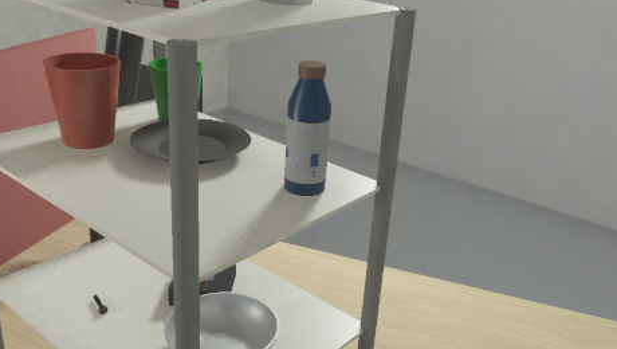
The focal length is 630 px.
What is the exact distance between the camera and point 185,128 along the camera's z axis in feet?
1.575

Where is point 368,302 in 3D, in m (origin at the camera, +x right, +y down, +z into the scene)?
(0.077, 0.166, 0.819)

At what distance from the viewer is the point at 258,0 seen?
656 mm

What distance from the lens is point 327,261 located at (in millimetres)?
1392

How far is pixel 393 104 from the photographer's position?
70.8 cm

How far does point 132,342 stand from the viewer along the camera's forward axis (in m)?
0.790

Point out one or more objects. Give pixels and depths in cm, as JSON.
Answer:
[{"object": "bowl", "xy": [231, 330], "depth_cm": 81.5}, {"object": "plate", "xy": [209, 140], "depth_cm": 84.6}, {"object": "cup", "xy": [85, 97], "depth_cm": 76.8}]

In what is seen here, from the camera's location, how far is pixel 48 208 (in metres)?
1.408

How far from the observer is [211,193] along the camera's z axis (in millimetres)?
709

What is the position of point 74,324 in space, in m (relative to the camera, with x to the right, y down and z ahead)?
(-0.296, 0.189, 0.817)

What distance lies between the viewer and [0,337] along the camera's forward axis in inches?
36.16
